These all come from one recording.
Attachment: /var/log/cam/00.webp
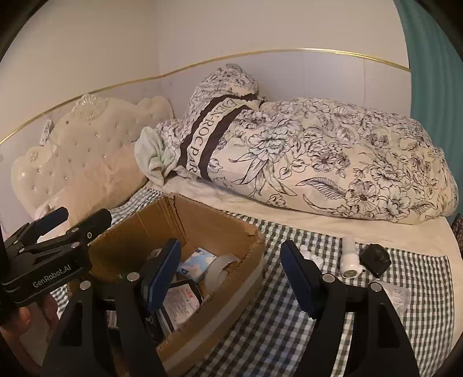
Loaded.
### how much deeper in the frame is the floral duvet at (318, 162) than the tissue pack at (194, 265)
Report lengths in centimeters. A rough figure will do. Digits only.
9

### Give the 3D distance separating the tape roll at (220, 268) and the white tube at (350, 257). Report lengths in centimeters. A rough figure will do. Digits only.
26

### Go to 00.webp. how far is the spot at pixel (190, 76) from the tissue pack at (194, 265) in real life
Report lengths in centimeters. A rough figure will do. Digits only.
152

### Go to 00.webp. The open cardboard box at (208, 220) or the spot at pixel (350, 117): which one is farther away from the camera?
spot at pixel (350, 117)

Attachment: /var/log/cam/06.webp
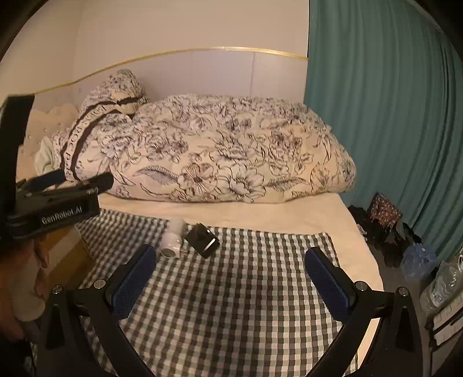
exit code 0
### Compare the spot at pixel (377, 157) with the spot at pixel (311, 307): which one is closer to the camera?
spot at pixel (311, 307)

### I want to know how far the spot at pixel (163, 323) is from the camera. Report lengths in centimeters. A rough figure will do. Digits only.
22

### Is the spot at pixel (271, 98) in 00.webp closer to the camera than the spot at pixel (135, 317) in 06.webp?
no

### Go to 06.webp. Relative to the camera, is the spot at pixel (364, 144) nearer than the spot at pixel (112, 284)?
no

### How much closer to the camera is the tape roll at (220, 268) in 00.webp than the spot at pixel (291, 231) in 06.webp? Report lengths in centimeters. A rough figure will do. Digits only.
10

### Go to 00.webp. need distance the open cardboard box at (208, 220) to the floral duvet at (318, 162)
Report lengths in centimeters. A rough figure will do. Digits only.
32

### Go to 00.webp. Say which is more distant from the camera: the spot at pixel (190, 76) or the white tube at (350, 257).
spot at pixel (190, 76)

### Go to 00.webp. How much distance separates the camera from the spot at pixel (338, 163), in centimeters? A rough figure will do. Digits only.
41

